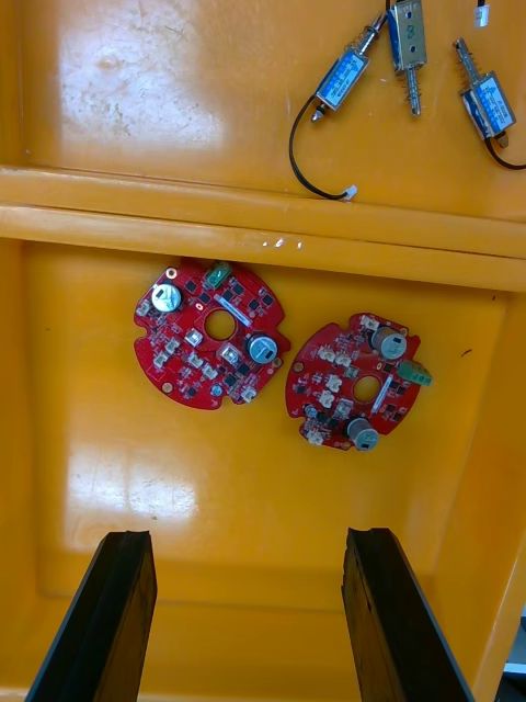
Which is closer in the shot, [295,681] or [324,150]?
[324,150]

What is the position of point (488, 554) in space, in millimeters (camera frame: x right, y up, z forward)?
(150, -136, 270)

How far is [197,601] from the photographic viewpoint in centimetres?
32.8

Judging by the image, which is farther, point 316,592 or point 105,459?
point 316,592

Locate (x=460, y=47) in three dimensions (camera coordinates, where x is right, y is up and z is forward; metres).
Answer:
(0.109, 0.153, 0.222)

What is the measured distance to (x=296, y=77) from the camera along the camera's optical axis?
0.233 meters

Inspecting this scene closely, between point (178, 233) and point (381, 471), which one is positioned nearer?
point (178, 233)

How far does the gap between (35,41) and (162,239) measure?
14.0 centimetres

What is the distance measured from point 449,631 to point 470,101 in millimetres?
345

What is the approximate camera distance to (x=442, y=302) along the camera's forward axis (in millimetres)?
269

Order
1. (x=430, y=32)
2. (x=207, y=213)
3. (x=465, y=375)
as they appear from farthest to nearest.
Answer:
1. (x=465, y=375)
2. (x=430, y=32)
3. (x=207, y=213)

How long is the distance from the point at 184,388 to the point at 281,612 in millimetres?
203

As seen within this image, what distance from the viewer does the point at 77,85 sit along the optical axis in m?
0.232

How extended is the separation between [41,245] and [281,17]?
0.184 meters

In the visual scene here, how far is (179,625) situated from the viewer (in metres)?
0.313

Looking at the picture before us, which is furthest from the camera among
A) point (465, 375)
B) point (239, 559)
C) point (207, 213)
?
point (239, 559)

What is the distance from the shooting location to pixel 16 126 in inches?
9.20

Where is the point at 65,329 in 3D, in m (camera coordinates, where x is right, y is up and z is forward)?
(-0.117, 0.007, 0.269)

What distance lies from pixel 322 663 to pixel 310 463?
0.143 metres

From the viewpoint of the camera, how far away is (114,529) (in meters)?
0.311

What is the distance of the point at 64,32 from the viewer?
22.5 cm

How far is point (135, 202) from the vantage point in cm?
18.9

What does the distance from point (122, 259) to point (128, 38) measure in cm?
11.7
